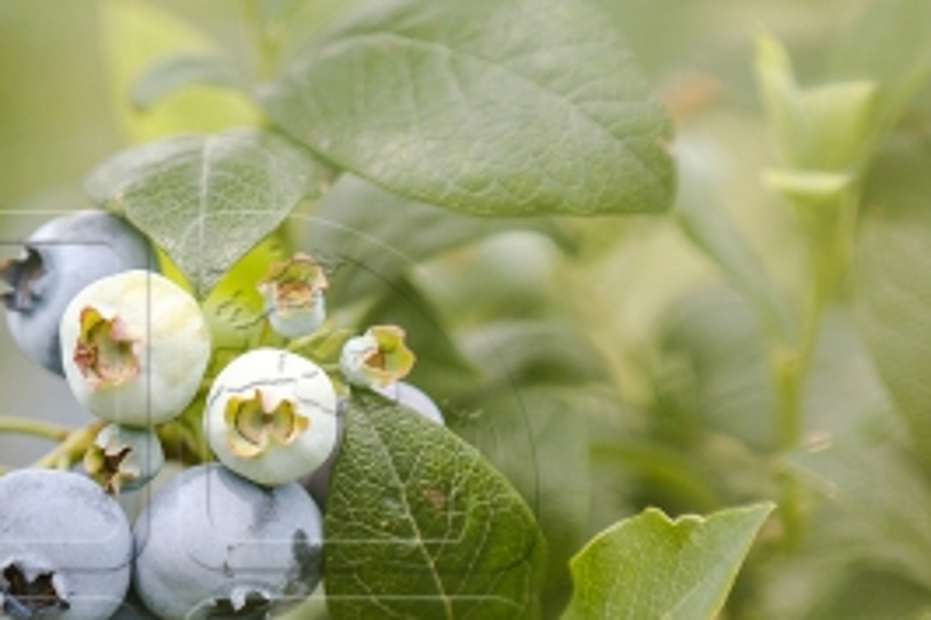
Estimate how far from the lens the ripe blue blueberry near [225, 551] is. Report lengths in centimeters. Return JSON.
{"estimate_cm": 20.2}
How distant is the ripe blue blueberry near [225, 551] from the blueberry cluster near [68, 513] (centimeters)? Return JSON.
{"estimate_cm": 1.3}
